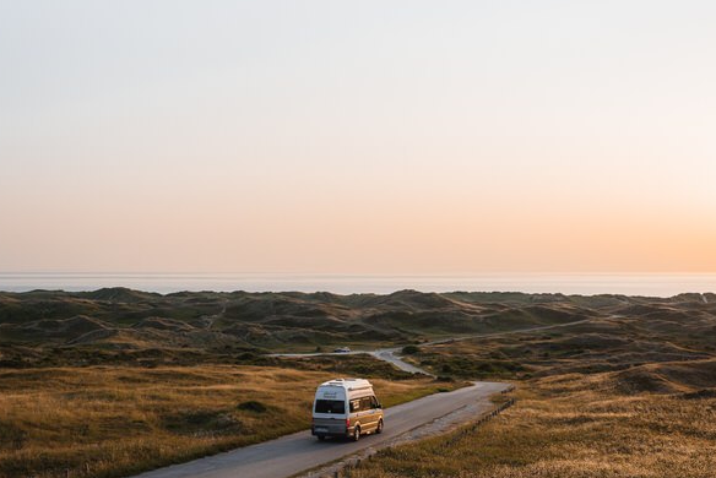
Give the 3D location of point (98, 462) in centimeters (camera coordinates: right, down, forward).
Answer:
(-1142, 996, 3069)

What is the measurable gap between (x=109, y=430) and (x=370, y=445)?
14433 millimetres

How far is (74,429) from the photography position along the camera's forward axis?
1483 inches

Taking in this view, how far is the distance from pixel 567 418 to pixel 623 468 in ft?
55.2

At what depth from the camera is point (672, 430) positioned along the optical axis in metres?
39.9

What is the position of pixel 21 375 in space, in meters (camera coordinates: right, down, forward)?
(-28.21, 11.62, 58.96)

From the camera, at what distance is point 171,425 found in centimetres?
4137

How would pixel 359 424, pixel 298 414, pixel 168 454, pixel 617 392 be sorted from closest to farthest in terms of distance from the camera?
pixel 168 454 → pixel 359 424 → pixel 298 414 → pixel 617 392

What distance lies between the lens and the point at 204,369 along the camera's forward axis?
68.9 m

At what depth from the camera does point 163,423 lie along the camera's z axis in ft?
136

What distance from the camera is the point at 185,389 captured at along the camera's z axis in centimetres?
5415

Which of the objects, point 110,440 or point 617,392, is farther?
point 617,392

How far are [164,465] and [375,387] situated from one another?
35473 mm

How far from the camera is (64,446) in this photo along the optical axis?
34.0m

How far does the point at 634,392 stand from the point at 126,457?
44.3 metres

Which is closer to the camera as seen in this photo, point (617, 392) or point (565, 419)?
point (565, 419)

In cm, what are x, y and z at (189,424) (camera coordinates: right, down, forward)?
(-1018, 1136, 4183)

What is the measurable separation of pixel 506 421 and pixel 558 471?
52.7 feet

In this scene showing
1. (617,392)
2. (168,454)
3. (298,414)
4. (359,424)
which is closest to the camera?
(168,454)

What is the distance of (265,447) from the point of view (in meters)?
37.1

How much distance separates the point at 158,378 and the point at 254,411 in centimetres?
1859

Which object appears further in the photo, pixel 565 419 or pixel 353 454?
pixel 565 419

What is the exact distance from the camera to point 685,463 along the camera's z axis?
97.9 ft
